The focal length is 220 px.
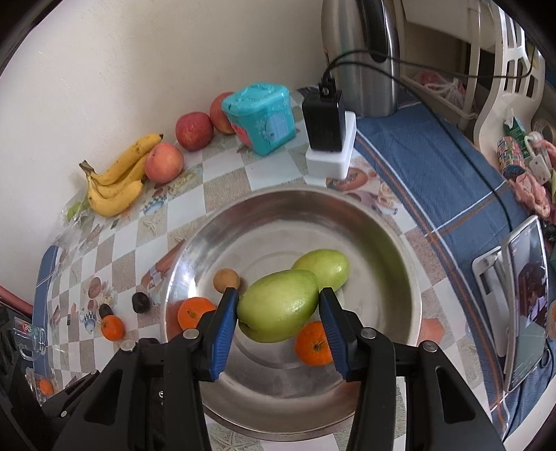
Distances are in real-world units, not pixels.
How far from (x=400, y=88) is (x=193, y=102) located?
441 mm

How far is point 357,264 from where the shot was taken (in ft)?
0.620

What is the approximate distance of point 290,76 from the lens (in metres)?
0.380

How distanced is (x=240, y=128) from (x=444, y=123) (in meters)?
0.343

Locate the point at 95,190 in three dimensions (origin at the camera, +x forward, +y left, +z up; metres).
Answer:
(0.340, 0.397, 0.084)

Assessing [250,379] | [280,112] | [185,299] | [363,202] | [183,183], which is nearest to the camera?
[250,379]

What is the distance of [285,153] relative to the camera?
0.976ft

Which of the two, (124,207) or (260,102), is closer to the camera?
(260,102)

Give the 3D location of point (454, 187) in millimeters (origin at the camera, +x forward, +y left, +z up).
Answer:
(200, -221, 51)

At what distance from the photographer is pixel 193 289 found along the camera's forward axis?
8.25 inches

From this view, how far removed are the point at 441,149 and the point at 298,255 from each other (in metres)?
0.264

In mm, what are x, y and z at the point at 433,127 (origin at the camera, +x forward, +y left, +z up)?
(261, -257, 166)

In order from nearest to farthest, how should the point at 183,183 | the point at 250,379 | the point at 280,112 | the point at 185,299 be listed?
the point at 250,379 < the point at 185,299 < the point at 280,112 < the point at 183,183

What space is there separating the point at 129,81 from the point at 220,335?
0.480 meters

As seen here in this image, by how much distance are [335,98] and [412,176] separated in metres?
0.133

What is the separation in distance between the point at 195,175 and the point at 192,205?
0.213ft

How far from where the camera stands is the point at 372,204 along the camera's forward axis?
0.723ft

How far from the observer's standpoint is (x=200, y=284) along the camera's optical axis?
214mm

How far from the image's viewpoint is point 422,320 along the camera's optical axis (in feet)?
0.477

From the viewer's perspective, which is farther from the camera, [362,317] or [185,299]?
[185,299]

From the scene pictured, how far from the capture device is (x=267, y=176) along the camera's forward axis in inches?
11.03

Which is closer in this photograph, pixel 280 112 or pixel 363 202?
pixel 363 202

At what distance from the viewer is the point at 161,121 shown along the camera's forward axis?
375 millimetres
